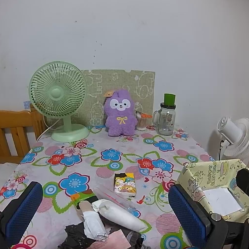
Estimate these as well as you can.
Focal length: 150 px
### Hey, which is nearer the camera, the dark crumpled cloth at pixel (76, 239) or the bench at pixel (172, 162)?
dark crumpled cloth

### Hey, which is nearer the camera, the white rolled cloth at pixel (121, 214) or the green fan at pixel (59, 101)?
white rolled cloth

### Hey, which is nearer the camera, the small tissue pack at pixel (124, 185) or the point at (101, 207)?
point at (101, 207)

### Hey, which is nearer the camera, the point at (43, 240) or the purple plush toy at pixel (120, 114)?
point at (43, 240)

